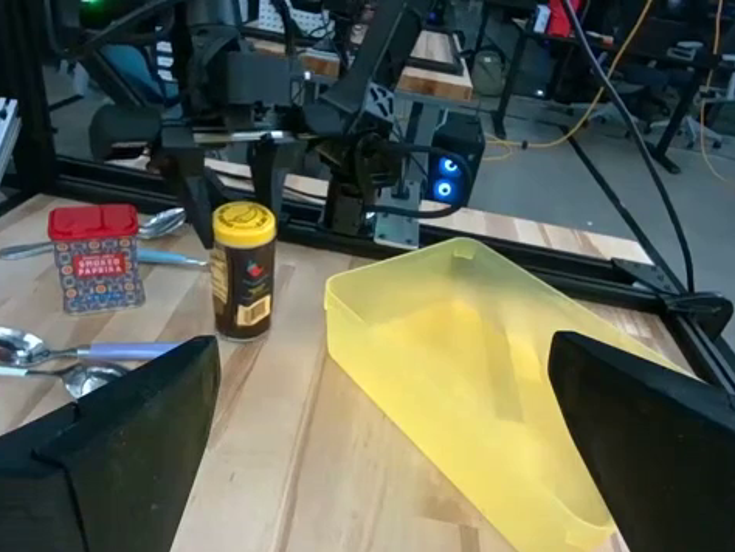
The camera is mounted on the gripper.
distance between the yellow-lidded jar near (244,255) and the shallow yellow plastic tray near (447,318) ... 8.7 in
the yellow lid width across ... 1.7 in
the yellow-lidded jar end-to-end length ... 4.5 in
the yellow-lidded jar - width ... 1.9 in
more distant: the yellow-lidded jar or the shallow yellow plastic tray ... The shallow yellow plastic tray
